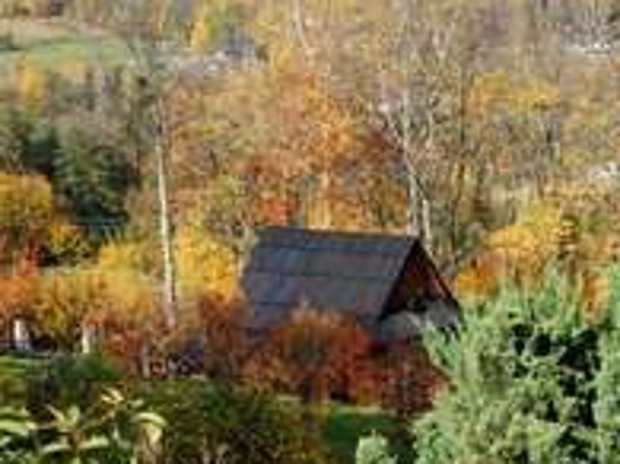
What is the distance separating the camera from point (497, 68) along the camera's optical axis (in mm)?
41539

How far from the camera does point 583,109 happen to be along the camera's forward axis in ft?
132

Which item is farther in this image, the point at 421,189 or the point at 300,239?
the point at 421,189

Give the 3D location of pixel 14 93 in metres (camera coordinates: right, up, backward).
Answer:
(-11.58, 5.42, -55.77)

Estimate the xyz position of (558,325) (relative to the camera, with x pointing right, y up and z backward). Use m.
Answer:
(1.39, -0.53, -8.20)

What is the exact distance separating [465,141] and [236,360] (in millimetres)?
14746

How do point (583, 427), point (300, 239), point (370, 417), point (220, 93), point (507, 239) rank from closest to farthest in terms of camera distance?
1. point (583, 427)
2. point (370, 417)
3. point (300, 239)
4. point (507, 239)
5. point (220, 93)

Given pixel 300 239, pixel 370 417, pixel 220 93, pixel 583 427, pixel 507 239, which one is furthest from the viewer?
pixel 220 93

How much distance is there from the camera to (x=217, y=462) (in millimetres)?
11823

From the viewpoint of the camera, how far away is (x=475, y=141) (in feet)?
125

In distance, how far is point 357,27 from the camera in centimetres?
4268

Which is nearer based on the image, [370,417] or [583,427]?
[583,427]

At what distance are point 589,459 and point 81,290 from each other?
67.8 feet

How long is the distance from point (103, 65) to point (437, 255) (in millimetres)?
34407

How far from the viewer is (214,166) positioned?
41.6 m

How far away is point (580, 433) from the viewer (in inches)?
318

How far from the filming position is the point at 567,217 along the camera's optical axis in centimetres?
3475

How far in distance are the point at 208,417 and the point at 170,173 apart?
29464 mm

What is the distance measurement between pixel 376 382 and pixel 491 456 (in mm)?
16208

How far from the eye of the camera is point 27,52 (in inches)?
2962

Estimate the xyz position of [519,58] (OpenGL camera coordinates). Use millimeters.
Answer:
(6271, 5199, -44113)

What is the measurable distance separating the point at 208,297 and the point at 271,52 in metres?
20.4
